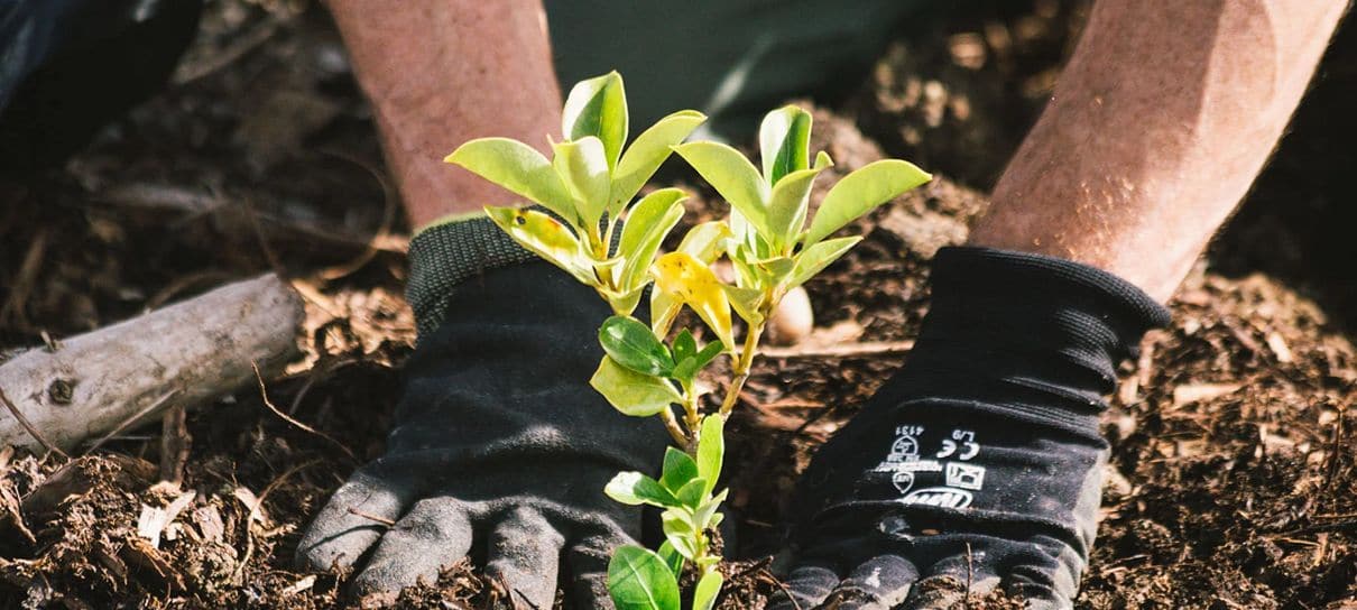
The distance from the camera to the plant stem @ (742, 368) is 30.7 inches.
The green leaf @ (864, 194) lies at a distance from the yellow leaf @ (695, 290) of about 3.1 inches.
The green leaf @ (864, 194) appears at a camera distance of 28.9 inches.
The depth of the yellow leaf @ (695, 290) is 29.5 inches.
